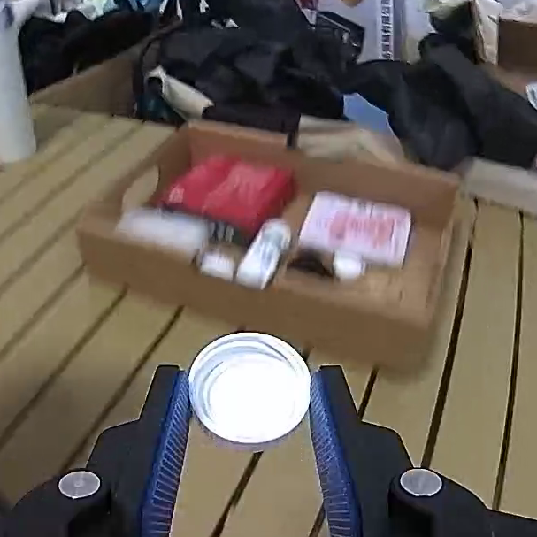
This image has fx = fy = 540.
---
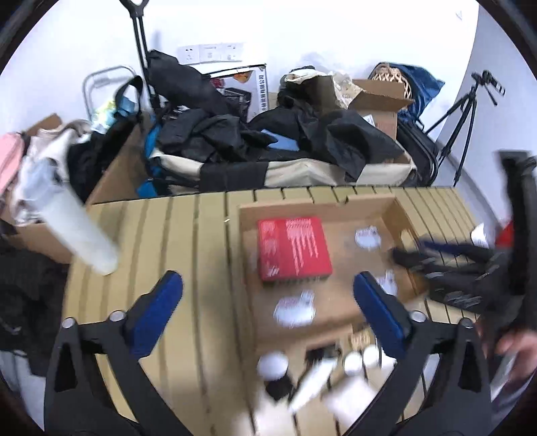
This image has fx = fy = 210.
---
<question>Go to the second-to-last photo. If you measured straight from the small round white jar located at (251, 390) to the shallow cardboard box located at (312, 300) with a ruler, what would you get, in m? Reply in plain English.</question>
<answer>My estimate is 0.282 m.</answer>
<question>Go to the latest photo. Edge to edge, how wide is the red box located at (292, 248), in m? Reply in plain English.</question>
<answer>I'd put it at 0.108 m.</answer>
